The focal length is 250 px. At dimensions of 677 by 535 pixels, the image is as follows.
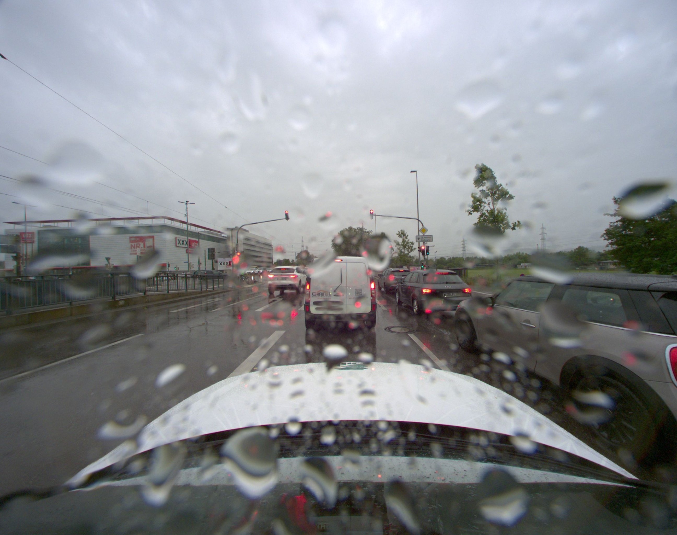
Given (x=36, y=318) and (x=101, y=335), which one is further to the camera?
(x=101, y=335)

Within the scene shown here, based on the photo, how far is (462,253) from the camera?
72.5ft

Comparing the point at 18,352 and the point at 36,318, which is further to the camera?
the point at 36,318

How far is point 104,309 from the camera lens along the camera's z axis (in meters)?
8.76

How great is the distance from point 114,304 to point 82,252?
610 inches

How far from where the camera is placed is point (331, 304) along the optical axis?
5821 mm

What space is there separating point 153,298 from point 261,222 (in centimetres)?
1328

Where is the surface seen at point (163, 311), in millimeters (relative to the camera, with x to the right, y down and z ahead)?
(-8135, 2042, 11443)

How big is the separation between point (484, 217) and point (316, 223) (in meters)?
15.1

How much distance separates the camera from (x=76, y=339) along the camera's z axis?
7.87 meters

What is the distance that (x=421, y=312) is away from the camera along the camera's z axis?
24.3 ft

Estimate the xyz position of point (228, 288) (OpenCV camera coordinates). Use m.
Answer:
(-8.31, 1.64, 18.41)

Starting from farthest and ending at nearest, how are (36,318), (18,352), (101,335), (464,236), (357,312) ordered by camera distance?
1. (464,236)
2. (101,335)
3. (36,318)
4. (18,352)
5. (357,312)

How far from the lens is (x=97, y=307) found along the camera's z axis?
8.48 metres

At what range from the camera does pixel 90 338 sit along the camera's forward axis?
27.3 feet

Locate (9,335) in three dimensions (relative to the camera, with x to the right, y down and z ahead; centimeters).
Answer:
(-775, 160, 588)

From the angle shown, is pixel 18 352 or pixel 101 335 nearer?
pixel 18 352

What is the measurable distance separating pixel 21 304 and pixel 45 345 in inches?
50.7

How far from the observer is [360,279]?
5.94m

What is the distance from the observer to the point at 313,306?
5.87 meters

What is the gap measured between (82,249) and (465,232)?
100 ft

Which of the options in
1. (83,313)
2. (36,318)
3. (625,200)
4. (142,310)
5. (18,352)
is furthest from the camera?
(625,200)

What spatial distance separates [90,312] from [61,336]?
0.99m
